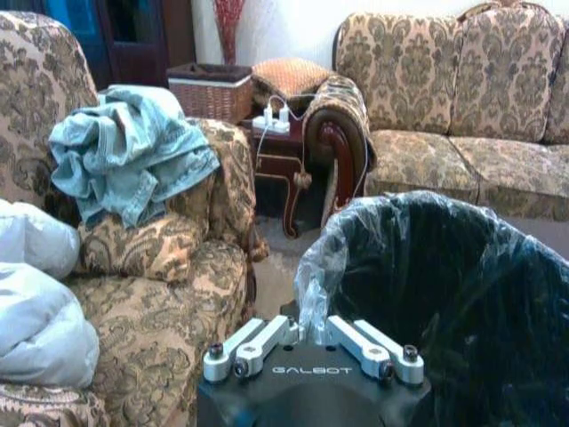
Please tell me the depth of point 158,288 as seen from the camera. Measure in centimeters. Roughly 79.5 centimeters.
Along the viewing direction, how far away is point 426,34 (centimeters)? About 173.4 centimeters from the camera.
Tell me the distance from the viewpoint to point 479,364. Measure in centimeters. 24.7 centimeters from the camera.
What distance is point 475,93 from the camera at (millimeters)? It's roughly 1746 millimeters from the lens.
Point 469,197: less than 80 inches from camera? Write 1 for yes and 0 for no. 1
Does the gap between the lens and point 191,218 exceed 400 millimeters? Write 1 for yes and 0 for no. 1
